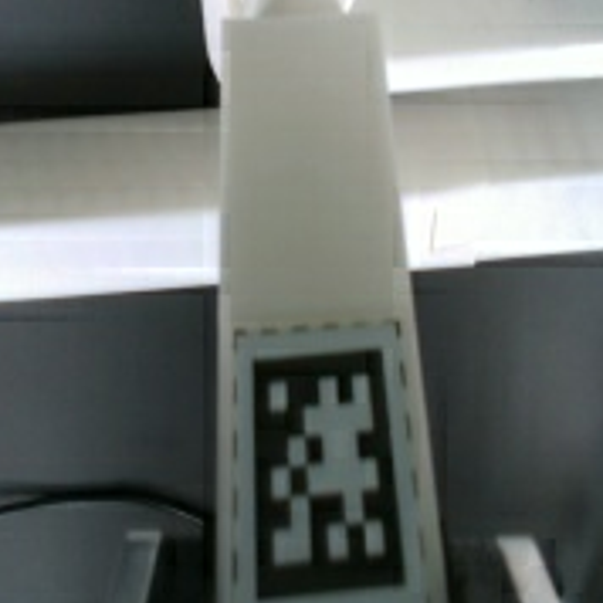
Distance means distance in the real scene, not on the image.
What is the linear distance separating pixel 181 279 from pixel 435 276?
0.368 ft

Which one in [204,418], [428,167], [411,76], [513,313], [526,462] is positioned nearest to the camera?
[411,76]

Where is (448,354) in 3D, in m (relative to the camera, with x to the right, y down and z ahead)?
(0.071, 0.014, 0.258)

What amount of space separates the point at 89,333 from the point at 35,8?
0.306ft

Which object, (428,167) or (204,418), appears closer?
(428,167)

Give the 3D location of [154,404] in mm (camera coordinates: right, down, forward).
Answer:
(-73, 29, 265)

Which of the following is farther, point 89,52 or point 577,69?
point 89,52

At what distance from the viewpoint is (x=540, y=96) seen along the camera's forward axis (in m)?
0.182

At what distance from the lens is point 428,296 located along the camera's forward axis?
0.240m

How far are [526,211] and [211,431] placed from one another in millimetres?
166

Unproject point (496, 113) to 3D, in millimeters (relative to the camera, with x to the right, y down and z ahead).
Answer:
(65, -35, 180)

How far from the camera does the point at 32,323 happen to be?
0.237m

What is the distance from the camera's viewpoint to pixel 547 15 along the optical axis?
0.161 metres

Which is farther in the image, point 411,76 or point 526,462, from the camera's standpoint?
point 526,462

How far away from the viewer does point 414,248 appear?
0.182m

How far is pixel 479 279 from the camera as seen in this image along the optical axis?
0.237 metres

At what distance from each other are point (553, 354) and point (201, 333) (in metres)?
0.168

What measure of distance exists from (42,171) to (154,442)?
122 millimetres

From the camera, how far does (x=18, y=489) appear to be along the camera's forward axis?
0.293 meters

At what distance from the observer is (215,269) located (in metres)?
0.180

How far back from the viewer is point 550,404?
0.280 metres

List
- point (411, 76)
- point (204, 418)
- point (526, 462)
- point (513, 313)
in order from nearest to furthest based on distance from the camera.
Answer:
point (411, 76) < point (513, 313) < point (204, 418) < point (526, 462)

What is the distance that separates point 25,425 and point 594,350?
0.281 meters
